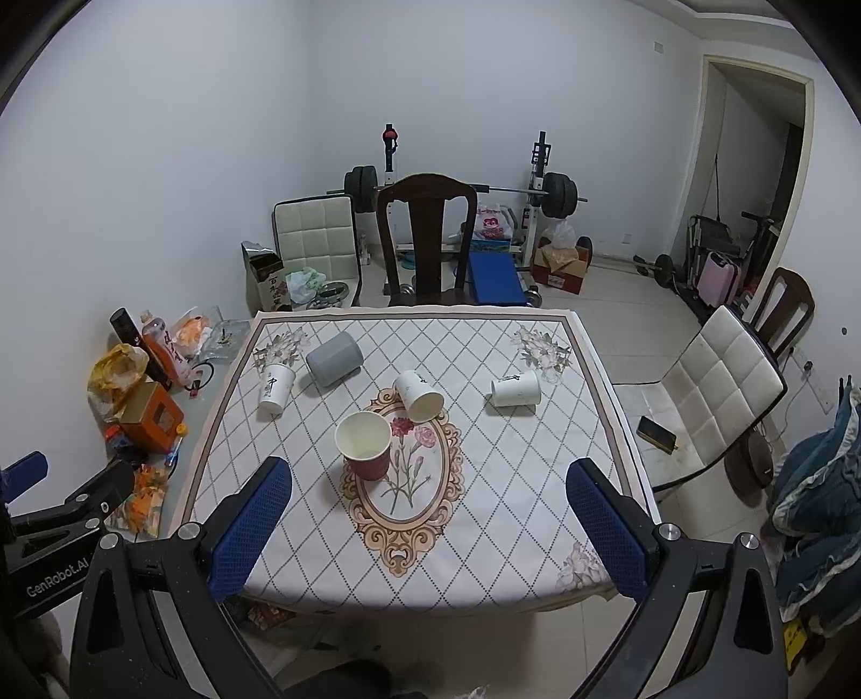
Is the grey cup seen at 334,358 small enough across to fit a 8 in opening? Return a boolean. True
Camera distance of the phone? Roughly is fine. About 36 in.
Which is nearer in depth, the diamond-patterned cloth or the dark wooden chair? The diamond-patterned cloth.
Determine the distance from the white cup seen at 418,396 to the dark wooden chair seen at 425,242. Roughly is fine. About 38 in.
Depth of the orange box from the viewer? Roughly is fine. About 20 in.
